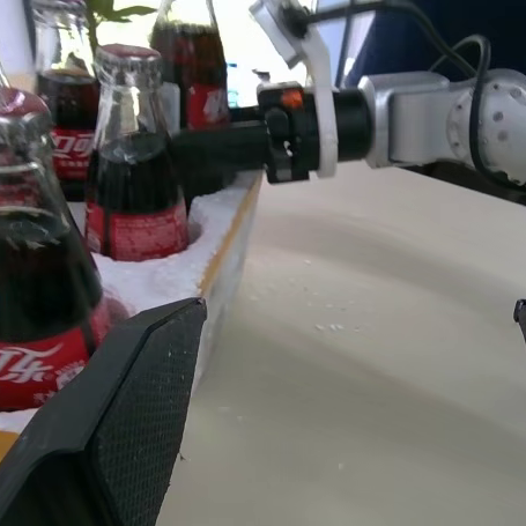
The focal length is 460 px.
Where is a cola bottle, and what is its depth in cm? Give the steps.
Location: (28, 309)
Endpoints: (30, 94), (30, 407)
Span in pixels = 407 − 94 = 313 px
Physical span ≈ 10.5 cm
Depth = focal length × physical span / span in pixels = 460 × 10.5 / 313 = 15.4 cm
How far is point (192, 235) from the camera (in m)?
0.257
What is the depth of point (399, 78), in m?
0.290
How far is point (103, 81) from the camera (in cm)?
20.1
